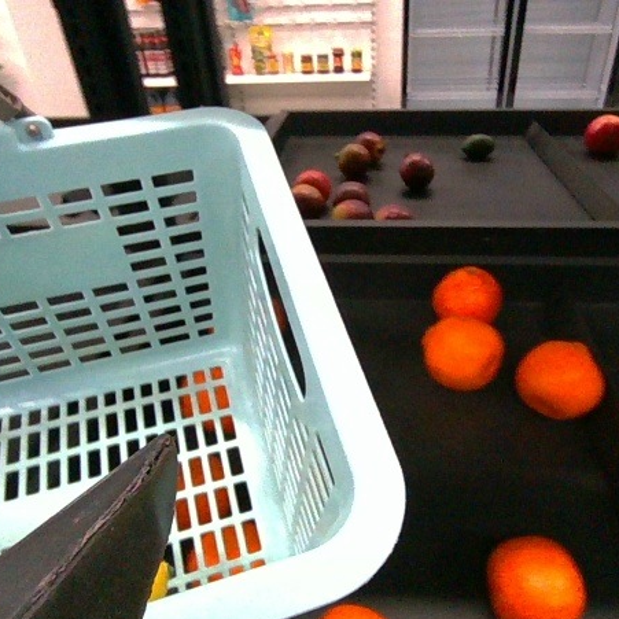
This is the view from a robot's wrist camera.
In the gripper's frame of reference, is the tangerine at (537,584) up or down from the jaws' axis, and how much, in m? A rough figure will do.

0.31 m down

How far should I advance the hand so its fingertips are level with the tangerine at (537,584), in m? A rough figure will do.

0.20 m

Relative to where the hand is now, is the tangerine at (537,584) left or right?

right

